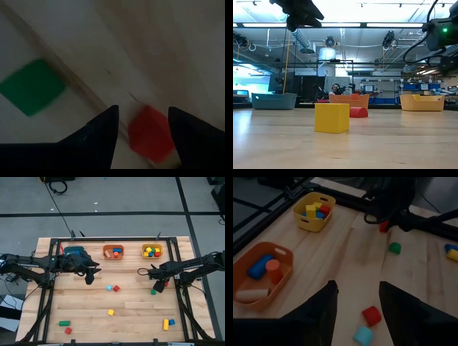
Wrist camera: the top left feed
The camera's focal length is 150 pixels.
<question>On the wrist camera, does the arm need to shift up or down to be pointed dead at the red block located at (151,134)?</question>
<answer>Down in the wrist-cam view.</answer>
<question>If the end effector travels 20 millimetres straight along where it's pointed, does it stop short of the red block located at (151,134)?</question>
<answer>no</answer>
<question>Give me the fingertip distance to the green block located at (29,86). (Unit: millimeters)</question>
<answer>It's 84 millimetres.</answer>
